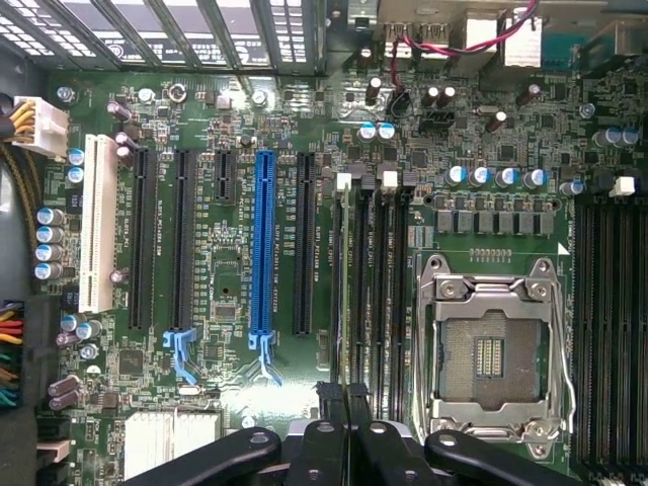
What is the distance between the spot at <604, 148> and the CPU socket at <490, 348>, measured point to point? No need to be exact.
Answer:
~0.12 m
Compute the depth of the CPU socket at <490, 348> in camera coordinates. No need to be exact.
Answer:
~0.20 m
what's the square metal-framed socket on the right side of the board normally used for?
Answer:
it's used to hold a processor and connect it to the motherboard.
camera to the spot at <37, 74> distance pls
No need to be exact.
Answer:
~0.20 m
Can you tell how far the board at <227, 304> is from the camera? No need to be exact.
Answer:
~0.20 m
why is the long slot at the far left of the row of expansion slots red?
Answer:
it's not red, it's white
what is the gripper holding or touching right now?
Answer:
its jaws are closed around the end of a thin green stick that looks like a memory module, at the slots left of the socket.
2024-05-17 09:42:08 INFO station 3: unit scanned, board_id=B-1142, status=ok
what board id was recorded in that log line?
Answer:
the board id recorded was B-1142.
